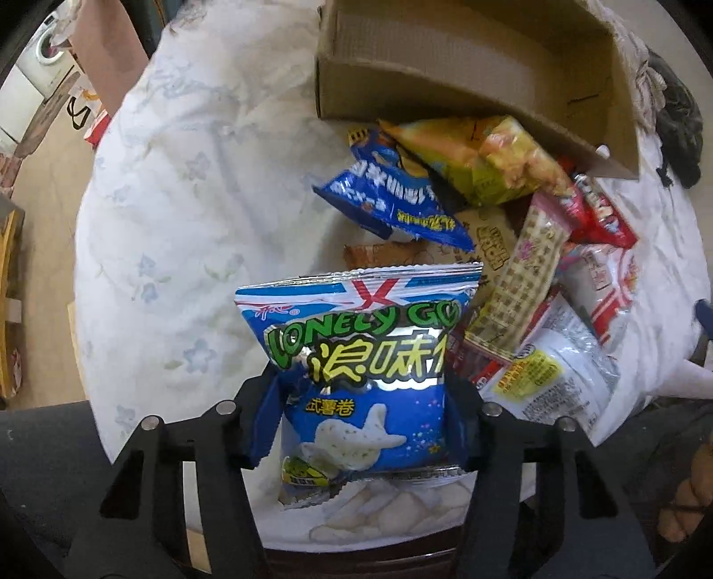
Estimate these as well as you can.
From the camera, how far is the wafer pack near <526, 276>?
approx. 12.3 centimeters
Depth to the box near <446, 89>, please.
approx. 10.8 centimeters
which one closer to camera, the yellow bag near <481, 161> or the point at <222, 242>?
the yellow bag near <481, 161>
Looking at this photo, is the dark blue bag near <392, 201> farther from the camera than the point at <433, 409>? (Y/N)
Y
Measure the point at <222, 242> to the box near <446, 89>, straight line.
approx. 15.4 centimeters
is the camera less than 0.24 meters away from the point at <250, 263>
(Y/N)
Y
